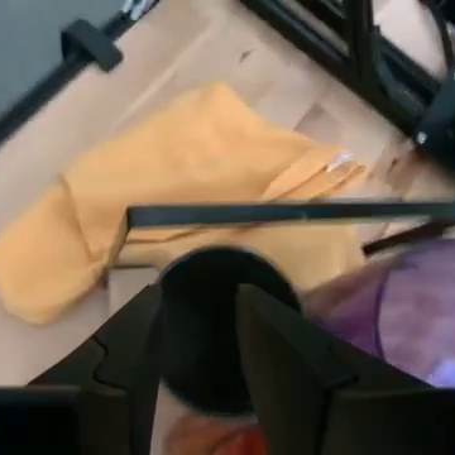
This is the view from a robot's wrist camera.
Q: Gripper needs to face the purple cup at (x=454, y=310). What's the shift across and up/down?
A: right by 11.6 centimeters and down by 4.0 centimeters
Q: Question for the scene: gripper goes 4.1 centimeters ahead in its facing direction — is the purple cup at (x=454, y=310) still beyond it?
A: yep
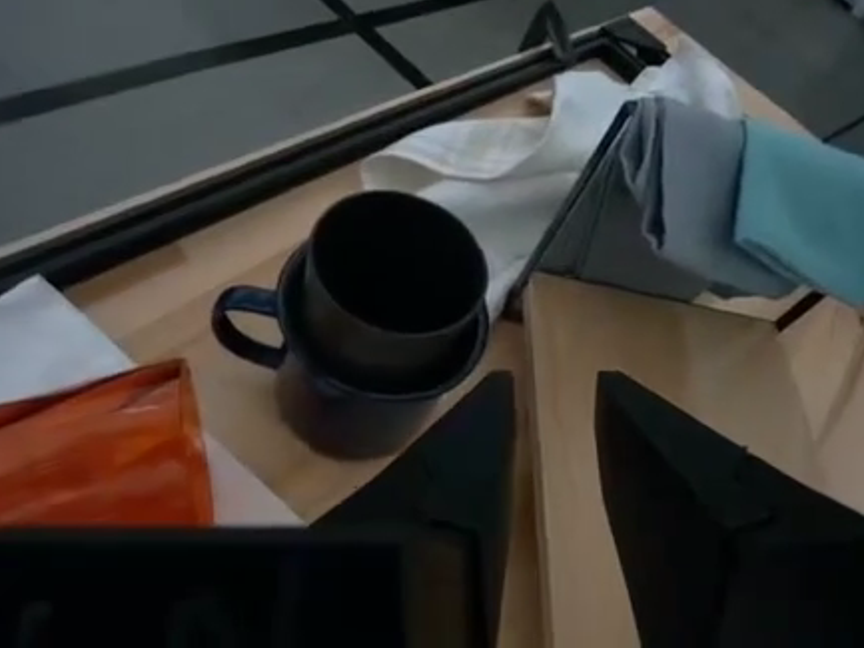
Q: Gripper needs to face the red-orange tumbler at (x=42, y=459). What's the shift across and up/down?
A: left by 17.9 centimeters and down by 8.1 centimeters
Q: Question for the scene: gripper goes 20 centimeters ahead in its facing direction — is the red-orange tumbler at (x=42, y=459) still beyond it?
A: nope
